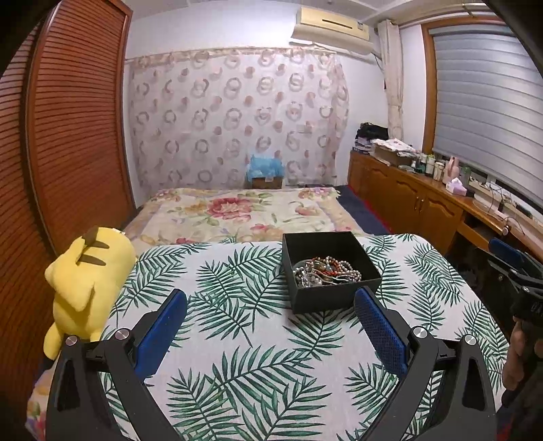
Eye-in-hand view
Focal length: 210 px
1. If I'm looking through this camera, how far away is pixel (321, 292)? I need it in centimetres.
about 25.5 centimetres
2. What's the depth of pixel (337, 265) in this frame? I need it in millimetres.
about 361 millimetres
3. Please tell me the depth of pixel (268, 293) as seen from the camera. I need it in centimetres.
about 31.2 centimetres
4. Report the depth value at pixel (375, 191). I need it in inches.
about 72.1 inches
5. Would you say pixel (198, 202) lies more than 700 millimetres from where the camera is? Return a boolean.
true
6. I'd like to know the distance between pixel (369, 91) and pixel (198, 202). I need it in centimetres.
about 218.1 centimetres
